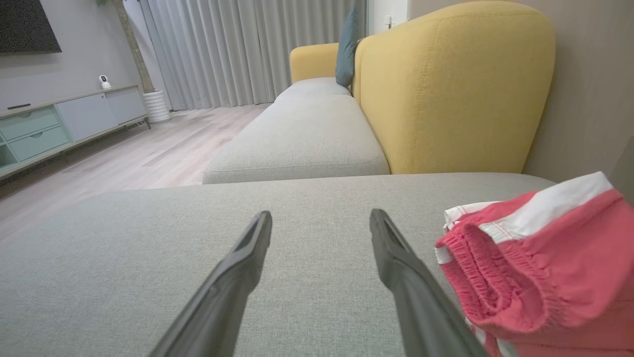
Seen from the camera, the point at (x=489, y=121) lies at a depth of 0.529 metres.
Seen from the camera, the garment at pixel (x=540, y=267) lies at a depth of 0.182 metres.
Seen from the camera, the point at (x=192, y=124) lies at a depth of 2.849 metres.
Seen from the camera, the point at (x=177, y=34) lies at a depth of 3.296 metres.
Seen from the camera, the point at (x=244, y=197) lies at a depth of 0.459 metres.
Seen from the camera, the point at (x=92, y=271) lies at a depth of 0.318 metres.
